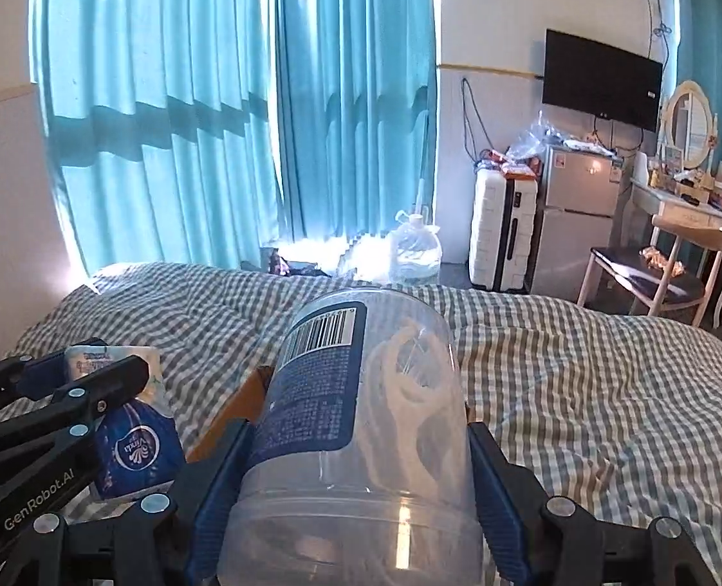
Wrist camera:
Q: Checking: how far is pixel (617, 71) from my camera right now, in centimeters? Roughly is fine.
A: I'd say 159 cm.
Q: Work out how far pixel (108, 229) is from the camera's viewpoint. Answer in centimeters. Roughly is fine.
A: Depth: 108 cm.
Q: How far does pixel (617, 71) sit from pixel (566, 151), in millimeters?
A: It's about 690 mm.
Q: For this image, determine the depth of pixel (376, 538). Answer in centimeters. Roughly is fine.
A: Its depth is about 7 cm.
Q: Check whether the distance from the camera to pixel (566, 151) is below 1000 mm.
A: Nope.
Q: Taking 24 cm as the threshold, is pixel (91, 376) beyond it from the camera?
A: Nope.
